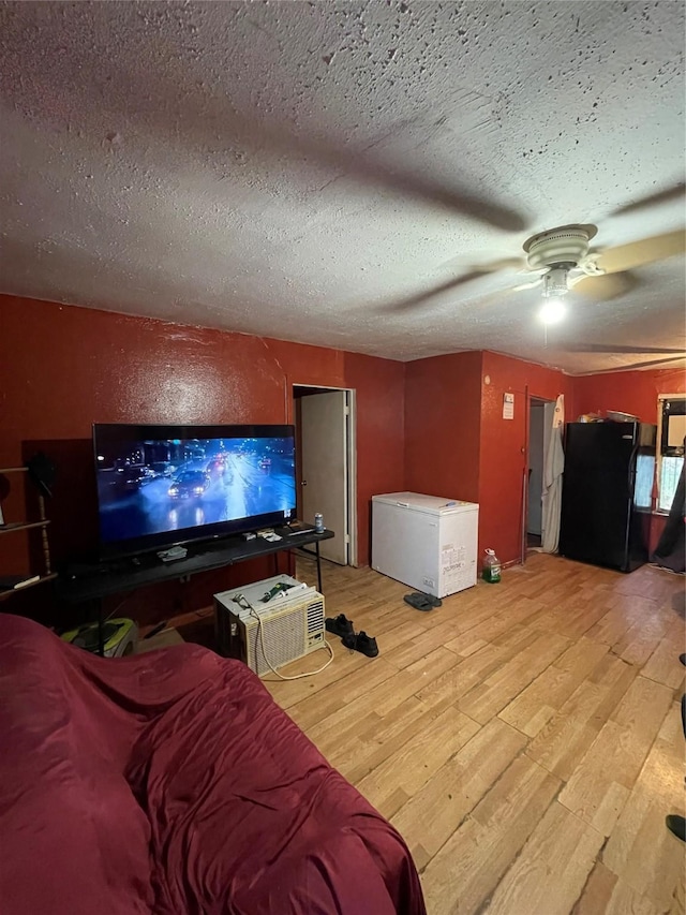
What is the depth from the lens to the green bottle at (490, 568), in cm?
367.6
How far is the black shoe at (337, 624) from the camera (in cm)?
277.7
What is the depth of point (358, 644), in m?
2.544
